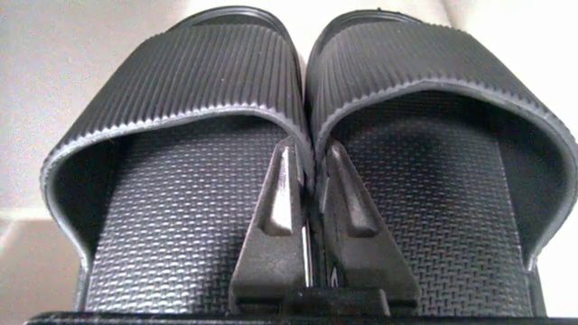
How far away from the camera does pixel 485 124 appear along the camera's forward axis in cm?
15.8

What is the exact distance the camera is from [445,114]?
16.2 cm

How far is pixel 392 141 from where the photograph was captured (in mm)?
153

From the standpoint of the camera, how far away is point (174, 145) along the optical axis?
5.97 inches

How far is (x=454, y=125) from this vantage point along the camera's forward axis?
6.30 inches

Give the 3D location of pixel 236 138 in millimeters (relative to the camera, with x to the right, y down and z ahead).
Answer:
(-27, -12, 154)

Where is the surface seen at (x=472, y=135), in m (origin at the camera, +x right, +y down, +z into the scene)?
(0.099, -0.014, 0.158)

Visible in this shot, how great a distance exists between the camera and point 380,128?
0.511ft

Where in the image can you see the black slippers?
(208, 171)

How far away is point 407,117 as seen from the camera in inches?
6.34

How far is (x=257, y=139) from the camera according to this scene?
0.496 feet
